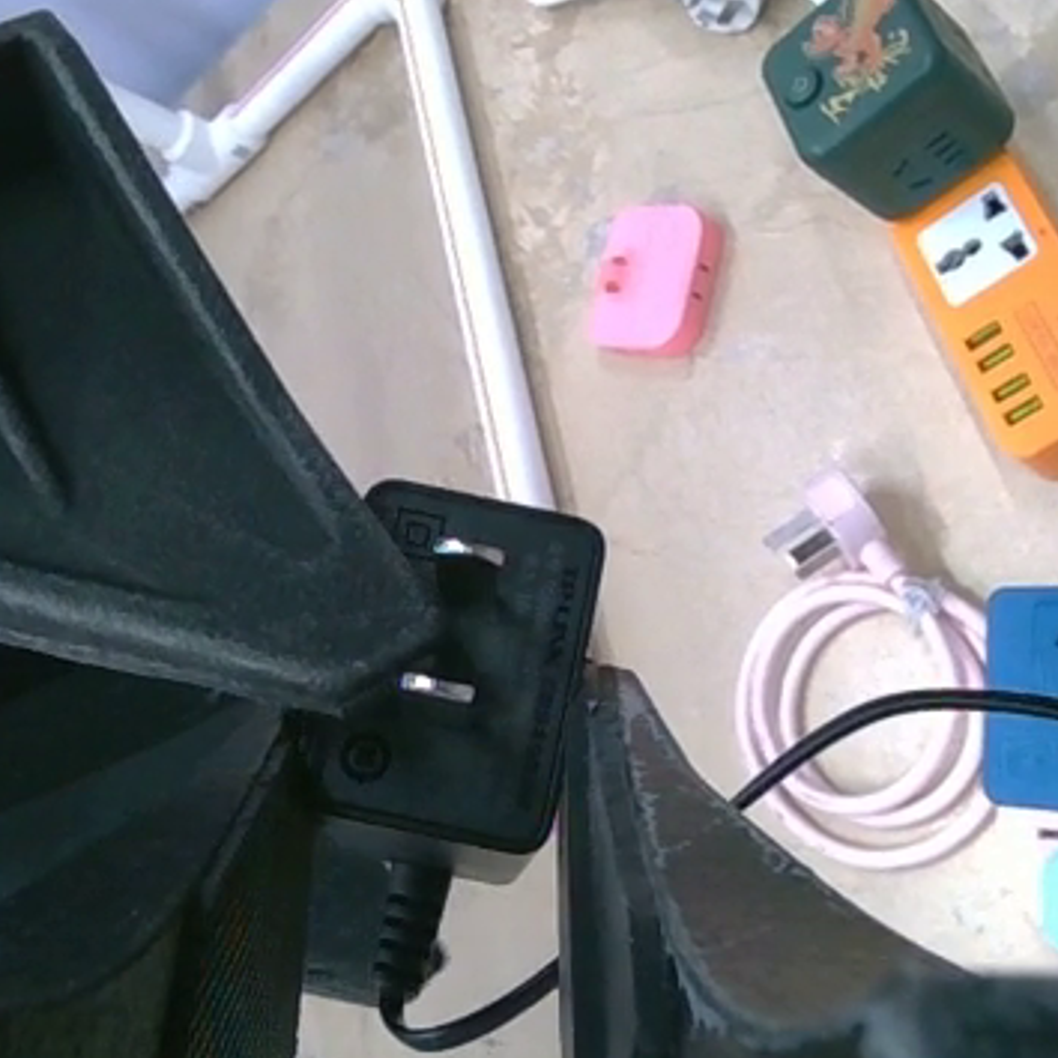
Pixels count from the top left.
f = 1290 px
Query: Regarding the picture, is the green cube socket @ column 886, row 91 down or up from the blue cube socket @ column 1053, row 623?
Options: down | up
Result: up
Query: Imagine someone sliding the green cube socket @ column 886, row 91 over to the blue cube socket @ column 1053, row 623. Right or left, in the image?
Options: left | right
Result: right
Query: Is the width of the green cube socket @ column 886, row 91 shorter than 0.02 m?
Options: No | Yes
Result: No
